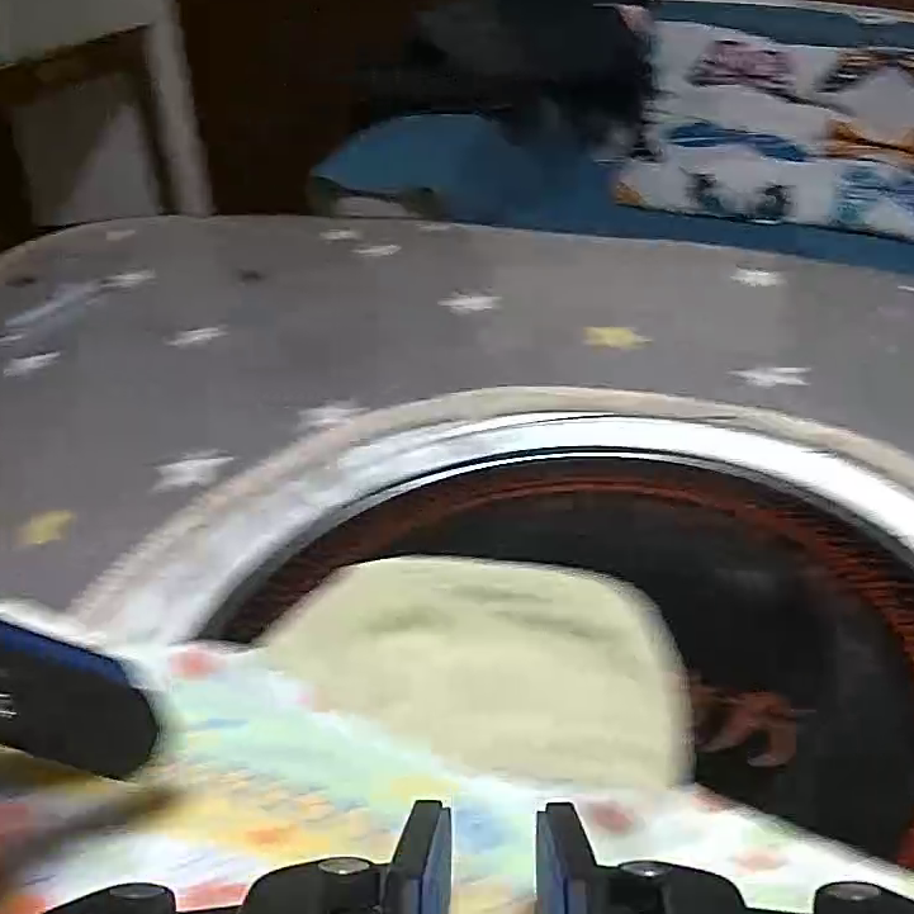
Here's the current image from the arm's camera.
**Question:** Sanity check: how long is the pale yellow garment really in metres? Reply in plain English.
**Answer:** Along its longest axis, the pale yellow garment measures 0.116 meters.

**Question:** camera to the pale yellow garment distance pls
Give it in metres. Reply in plain English.
**Answer:** The camera sees the pale yellow garment at a depth of 0.244 meters.

